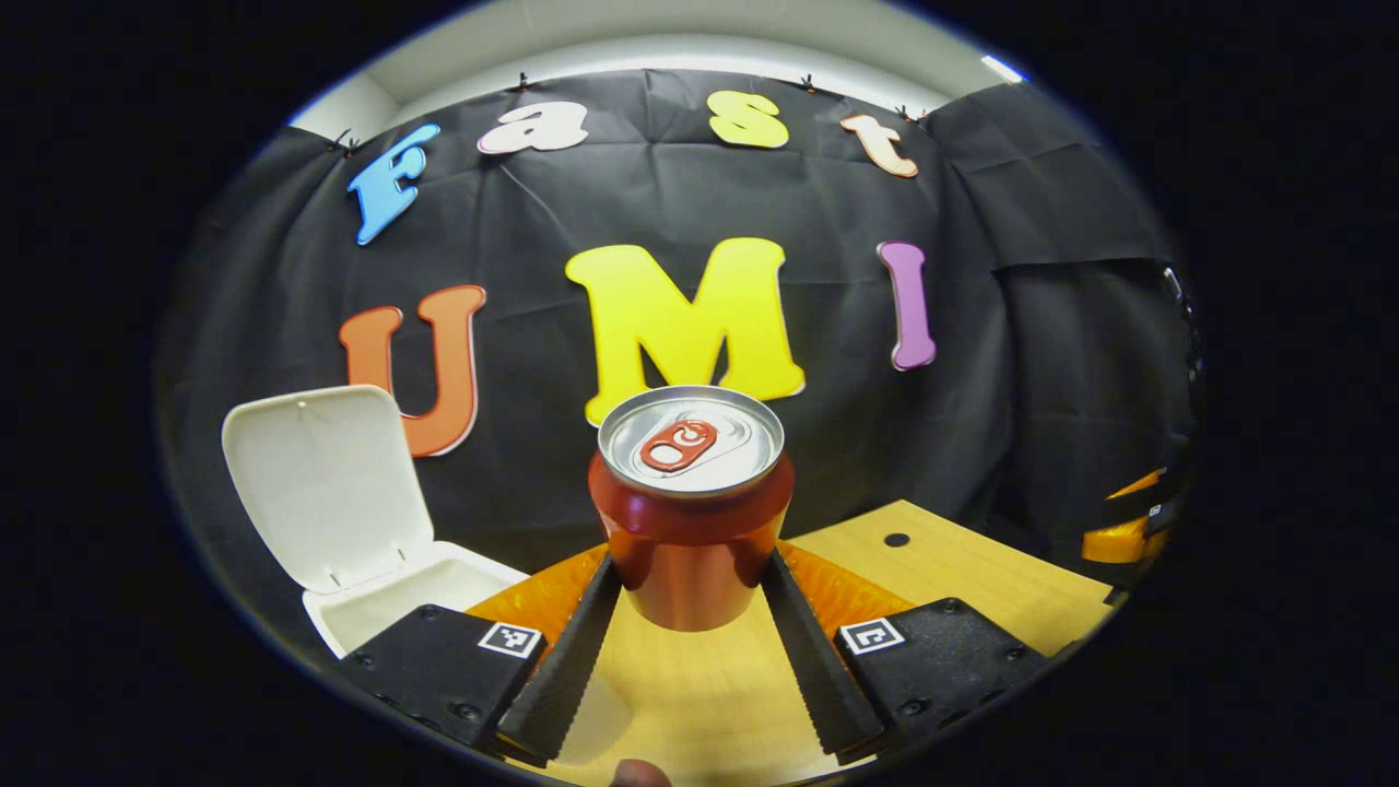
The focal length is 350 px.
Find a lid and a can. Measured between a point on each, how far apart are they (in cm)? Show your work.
Lid: at (692, 435), depth ≈ 9.8 cm
Can: at (692, 479), depth ≈ 8.5 cm
Gap across the image ≈ 1.1 cm
Depth gap = 9.8 - 8.5 = 1.3 cm
Straight-line distance = sqrt(gap across the image^2 + depth gap^2) = sqrt(1.1^2 + 1.3^2) = 1.7 cm
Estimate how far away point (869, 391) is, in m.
0.576
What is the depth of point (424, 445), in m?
0.430
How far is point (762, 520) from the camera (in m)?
0.090
